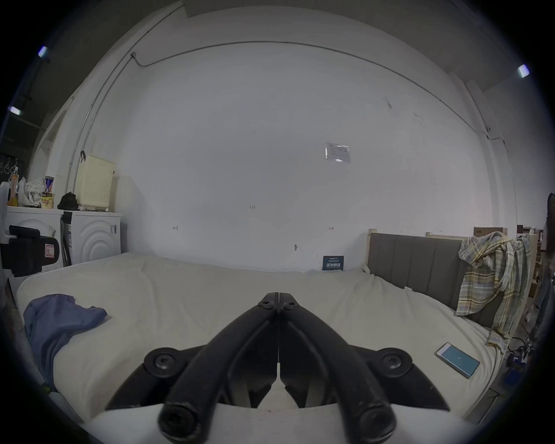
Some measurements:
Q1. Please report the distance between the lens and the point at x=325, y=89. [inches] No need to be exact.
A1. 49

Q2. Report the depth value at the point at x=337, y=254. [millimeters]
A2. 1215

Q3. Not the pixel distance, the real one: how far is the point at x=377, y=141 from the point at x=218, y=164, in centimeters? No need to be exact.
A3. 145

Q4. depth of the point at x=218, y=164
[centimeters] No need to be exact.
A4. 120

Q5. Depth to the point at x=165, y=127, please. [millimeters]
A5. 1195

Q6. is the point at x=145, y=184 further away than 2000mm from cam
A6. nope

